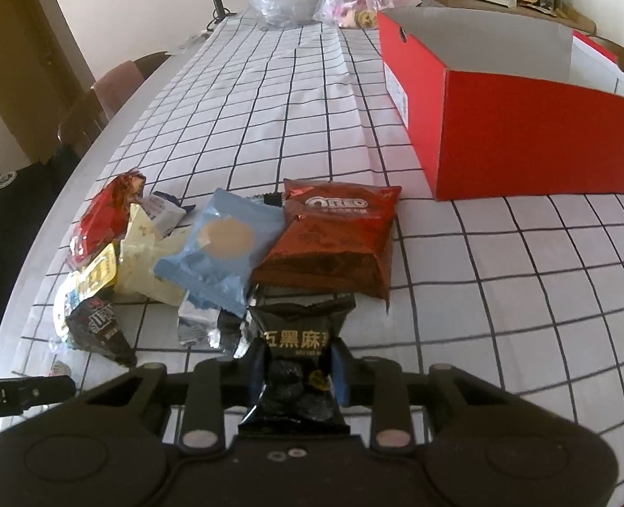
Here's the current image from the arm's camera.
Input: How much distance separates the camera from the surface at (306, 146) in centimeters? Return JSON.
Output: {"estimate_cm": 30.8}
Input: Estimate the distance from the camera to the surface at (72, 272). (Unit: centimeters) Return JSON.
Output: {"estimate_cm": 21.5}
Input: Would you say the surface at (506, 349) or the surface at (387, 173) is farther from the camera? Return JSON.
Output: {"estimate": "surface at (387, 173)"}
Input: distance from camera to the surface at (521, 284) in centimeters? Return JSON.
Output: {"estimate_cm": 18.1}
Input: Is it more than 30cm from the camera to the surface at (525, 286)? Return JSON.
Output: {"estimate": false}
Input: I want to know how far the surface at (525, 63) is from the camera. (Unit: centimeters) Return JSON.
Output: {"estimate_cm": 29.9}
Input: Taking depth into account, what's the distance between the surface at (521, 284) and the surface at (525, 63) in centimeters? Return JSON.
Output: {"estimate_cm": 32.0}
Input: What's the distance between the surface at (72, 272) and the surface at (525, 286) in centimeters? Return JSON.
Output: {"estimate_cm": 33.5}
